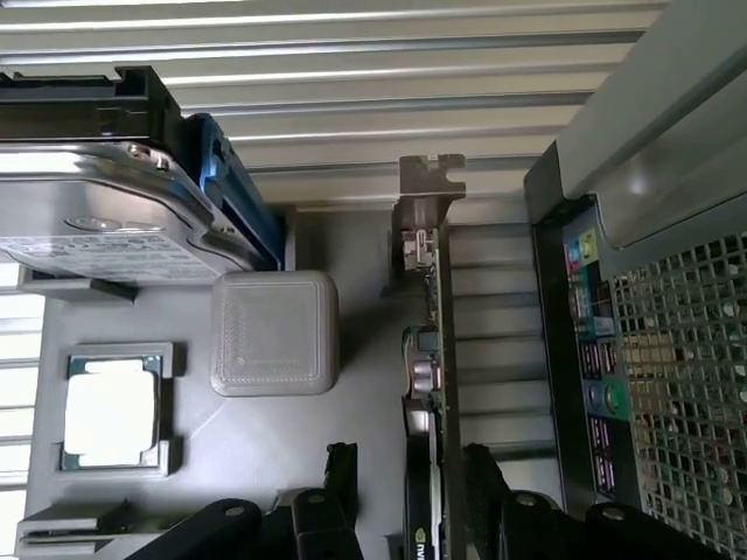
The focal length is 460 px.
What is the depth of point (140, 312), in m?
0.24
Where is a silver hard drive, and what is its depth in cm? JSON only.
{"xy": [105, 209], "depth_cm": 12.8}
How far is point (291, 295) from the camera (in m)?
0.10
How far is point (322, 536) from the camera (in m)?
0.08
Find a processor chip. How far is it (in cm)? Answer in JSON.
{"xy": [110, 411], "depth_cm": 22.0}
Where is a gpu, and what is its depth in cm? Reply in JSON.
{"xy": [427, 386], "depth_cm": 17.1}
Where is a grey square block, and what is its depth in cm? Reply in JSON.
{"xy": [274, 333], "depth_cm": 10.3}
